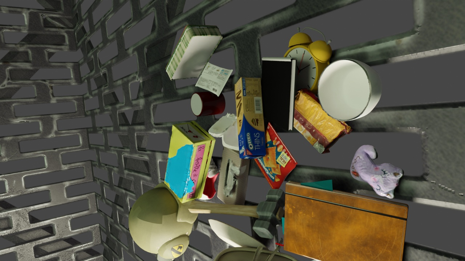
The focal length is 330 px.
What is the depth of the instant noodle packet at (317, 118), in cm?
70.2
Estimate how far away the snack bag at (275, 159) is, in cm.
84.6
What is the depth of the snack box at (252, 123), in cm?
85.3
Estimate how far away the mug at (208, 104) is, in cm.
103.7
